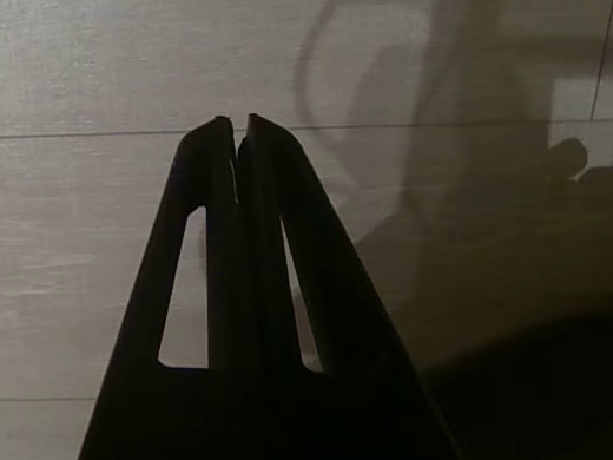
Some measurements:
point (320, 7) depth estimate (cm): 42.3
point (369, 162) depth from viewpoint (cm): 47.1
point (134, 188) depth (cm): 45.8
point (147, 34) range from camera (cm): 41.6
